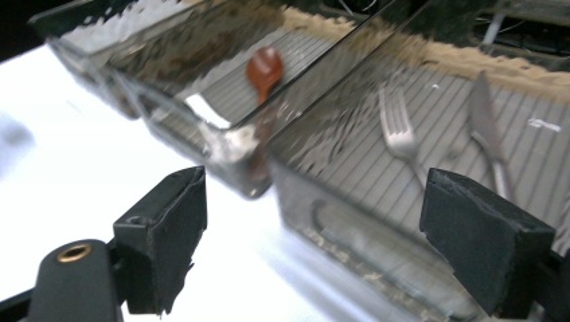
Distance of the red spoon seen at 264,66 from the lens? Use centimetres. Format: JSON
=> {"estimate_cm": 31.5}
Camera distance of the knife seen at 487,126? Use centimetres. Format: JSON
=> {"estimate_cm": 24.8}
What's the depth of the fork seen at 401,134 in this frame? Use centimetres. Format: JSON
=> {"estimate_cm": 25.2}
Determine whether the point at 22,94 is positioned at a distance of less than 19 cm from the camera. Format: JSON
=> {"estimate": false}
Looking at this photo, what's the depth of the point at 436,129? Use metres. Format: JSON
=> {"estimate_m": 0.253}
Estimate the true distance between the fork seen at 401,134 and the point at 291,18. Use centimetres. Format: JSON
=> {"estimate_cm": 24.0}
